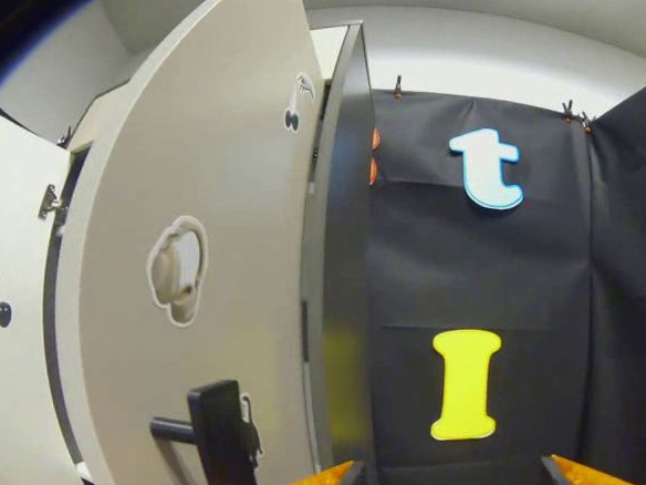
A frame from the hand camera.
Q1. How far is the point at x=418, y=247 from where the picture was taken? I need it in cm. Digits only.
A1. 77.4

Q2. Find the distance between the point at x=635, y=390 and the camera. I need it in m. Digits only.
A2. 0.462

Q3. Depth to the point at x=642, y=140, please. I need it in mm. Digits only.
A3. 557

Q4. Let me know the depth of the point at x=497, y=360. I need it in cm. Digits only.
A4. 67.1

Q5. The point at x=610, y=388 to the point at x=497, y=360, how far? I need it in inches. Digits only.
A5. 11.9

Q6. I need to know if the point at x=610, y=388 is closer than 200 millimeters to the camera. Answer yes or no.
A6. no

